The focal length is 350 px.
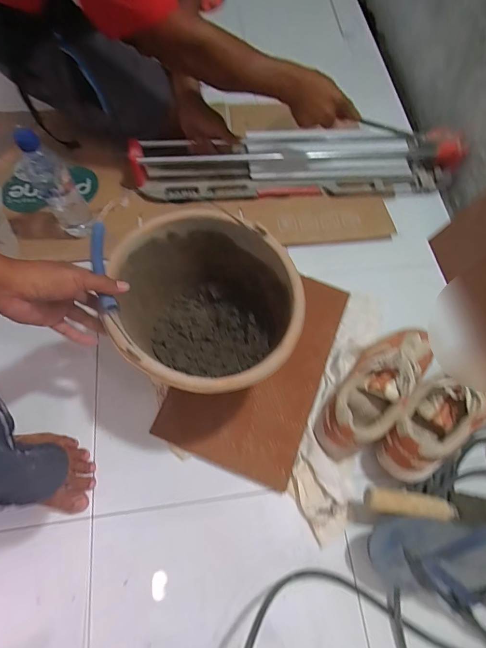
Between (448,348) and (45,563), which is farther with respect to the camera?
(448,348)

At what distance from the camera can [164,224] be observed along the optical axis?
0.525m

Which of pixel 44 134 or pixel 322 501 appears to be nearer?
pixel 322 501

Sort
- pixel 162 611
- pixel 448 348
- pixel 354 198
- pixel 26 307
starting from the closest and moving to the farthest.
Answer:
pixel 26 307 → pixel 162 611 → pixel 448 348 → pixel 354 198

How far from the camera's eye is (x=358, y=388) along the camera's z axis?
567 mm

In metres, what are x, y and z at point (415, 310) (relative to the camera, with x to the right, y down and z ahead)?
(0.379, -0.030, 0.762)

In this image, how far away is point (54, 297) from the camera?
0.415m

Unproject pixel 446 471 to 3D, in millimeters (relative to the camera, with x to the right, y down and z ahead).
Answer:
(346, 250, 590)

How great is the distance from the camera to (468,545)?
0.489m

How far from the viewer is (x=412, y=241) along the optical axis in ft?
2.523

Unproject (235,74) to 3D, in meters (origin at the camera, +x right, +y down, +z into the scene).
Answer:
(-0.015, -0.519, 0.727)

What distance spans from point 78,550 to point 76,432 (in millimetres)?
180

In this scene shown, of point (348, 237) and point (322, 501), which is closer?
point (322, 501)

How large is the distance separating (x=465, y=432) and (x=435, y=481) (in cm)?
12.6

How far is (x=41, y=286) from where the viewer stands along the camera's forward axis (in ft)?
1.314

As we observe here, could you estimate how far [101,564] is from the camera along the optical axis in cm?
53.7

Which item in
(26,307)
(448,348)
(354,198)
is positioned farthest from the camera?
(354,198)

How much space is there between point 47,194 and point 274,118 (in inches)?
24.09

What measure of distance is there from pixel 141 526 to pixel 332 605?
0.319 m

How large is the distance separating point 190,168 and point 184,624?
0.845m

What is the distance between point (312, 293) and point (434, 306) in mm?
281

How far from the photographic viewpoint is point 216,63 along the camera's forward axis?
70.5 cm

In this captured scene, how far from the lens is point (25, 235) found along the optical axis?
0.748 m
